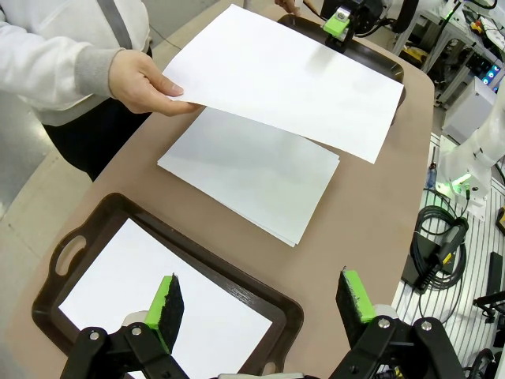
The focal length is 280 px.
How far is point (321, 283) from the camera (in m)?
0.459
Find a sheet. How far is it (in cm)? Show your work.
Pixel: (262, 170)
Opposite edges: (190, 127), (317, 202)
Size in pixels = sqrt((317 - 190)^2 + (202 - 127)^2) = 147 px
Real size: about 29.1 cm
Distance from the camera = focal length * real size / size in pixels = 280 * 29.1 / 147 = 55.4 cm
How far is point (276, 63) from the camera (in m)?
0.391
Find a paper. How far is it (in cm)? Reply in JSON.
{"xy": [249, 67], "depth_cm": 38.4}
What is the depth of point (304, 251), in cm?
47.9
